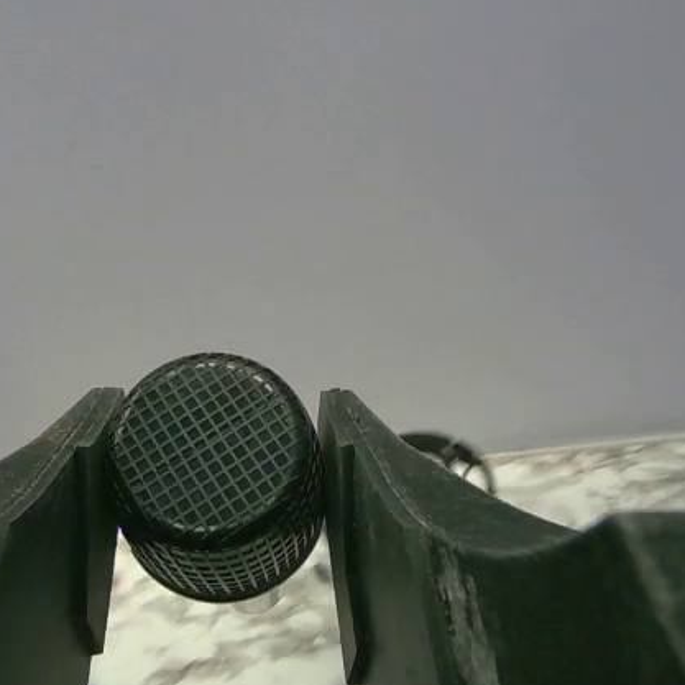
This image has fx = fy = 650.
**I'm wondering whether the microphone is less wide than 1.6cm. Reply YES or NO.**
NO

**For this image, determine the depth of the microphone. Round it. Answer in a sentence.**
The image puts the microphone at a depth of 12cm.

